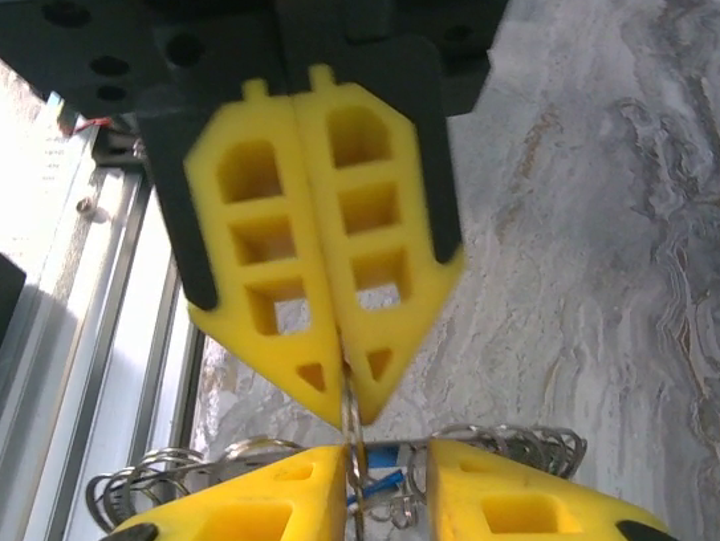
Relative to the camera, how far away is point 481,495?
0.07 metres

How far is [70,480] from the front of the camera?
246mm

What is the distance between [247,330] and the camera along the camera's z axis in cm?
9.2

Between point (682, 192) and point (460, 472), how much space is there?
31.9 centimetres

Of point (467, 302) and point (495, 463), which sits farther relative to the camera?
point (467, 302)

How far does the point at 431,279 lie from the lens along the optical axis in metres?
0.09

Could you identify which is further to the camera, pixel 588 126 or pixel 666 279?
pixel 588 126

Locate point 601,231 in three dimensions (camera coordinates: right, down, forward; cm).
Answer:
(14.6, -2.4, 30.7)

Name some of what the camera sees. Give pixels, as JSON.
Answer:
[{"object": "keyring", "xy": [350, 411]}, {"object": "keys", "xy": [382, 458]}]

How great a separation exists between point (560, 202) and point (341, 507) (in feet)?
0.90

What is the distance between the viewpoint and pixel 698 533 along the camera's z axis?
22.7cm

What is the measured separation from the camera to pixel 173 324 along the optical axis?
0.28 meters

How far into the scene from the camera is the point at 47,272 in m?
0.30

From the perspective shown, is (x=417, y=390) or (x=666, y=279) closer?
(x=417, y=390)

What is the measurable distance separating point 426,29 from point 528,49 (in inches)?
12.47

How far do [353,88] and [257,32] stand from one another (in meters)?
0.02

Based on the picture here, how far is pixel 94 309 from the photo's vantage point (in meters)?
0.29

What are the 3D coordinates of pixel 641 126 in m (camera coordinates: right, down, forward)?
(0.194, -0.099, 0.347)
